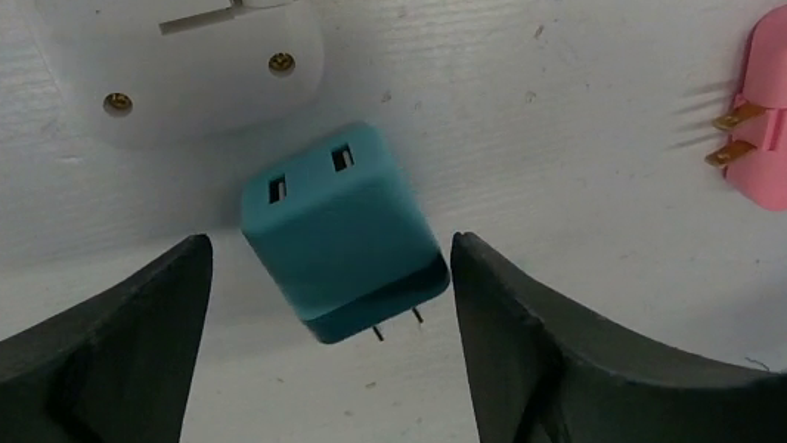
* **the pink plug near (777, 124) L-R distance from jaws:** Right by 13.1 cm.
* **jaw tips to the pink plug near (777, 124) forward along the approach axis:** 3.5 cm.
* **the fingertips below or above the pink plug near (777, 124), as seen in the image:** Below.
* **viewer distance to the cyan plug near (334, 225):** 13.3 cm.
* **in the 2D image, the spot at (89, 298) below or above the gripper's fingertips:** Below.
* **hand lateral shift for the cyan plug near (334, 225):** Right by 0.1 cm.
